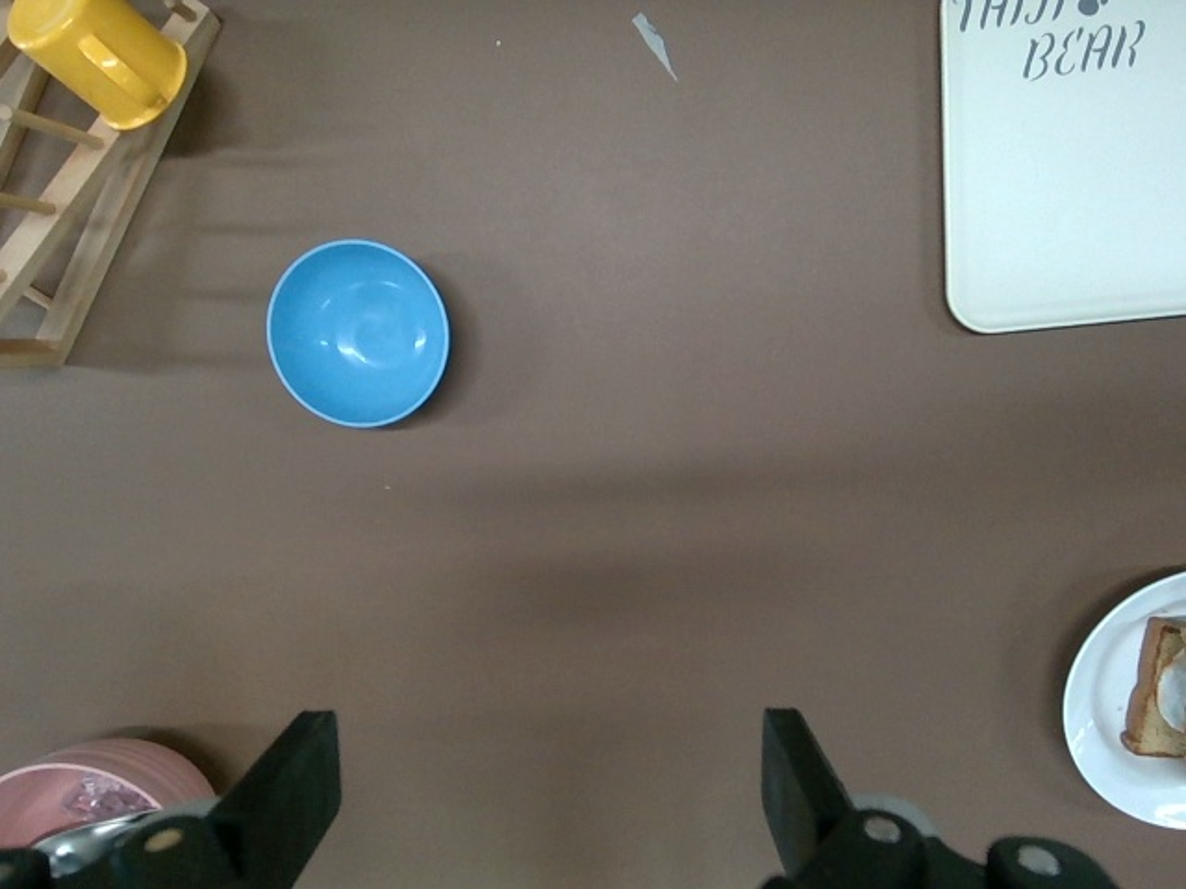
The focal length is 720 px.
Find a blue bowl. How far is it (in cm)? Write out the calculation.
Location: (356, 313)
Opposite edges: (290, 266), (425, 401)
Size in pixels = √((425 - 290)² + (401 - 266)²) = 191 px
True size ≈ 13.6 cm
Distance = focal length × true size / size in pixels = 720 × 13.6 / 191 = 51.3 cm
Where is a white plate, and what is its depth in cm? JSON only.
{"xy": [1142, 786], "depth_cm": 57.4}
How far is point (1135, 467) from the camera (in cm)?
55.3
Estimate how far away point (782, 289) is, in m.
0.546
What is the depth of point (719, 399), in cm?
56.1
